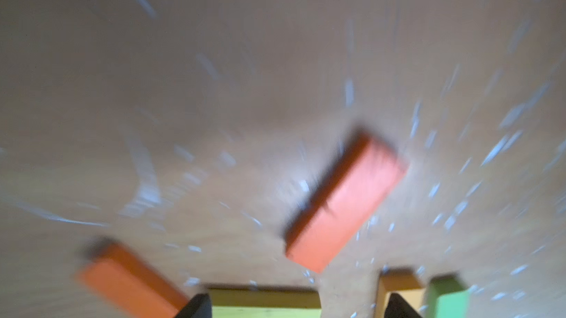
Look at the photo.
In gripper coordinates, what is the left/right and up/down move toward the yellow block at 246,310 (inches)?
1.4 inches to the left, then 3.0 inches down.

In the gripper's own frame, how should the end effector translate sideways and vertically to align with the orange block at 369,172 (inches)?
1.7 inches to the right, then 1.2 inches up.

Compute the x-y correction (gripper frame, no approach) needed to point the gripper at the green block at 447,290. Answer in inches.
4.8 inches to the right, then 2.8 inches down.

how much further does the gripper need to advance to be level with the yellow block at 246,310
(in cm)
5.0 centimetres.

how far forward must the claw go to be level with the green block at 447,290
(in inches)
2.4 inches.

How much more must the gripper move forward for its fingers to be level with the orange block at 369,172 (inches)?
2.1 inches.

